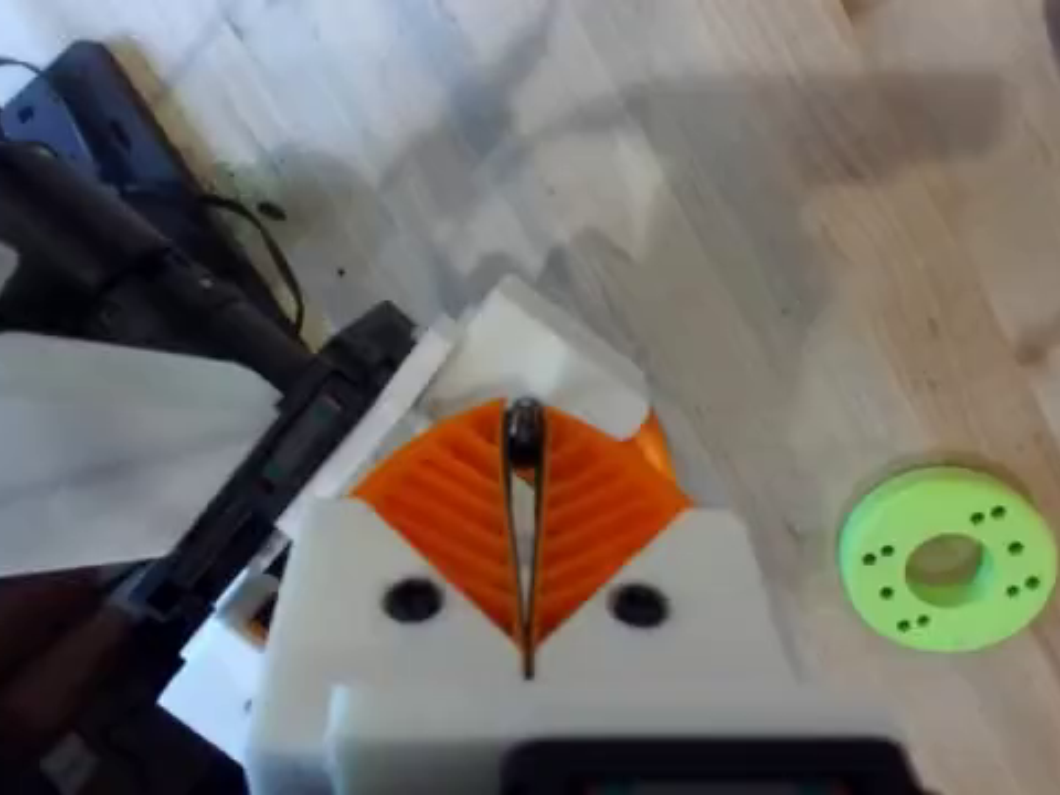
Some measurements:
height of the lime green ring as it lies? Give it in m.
0.021
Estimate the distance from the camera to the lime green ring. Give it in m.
0.359
